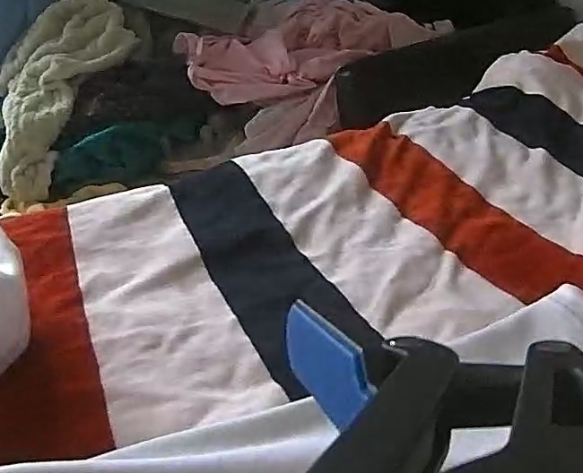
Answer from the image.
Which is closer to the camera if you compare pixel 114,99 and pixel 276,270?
pixel 276,270

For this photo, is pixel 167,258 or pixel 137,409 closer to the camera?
pixel 137,409

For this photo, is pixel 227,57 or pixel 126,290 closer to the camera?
pixel 126,290

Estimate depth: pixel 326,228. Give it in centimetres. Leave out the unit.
65.9

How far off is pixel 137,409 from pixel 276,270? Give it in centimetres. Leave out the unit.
21.4

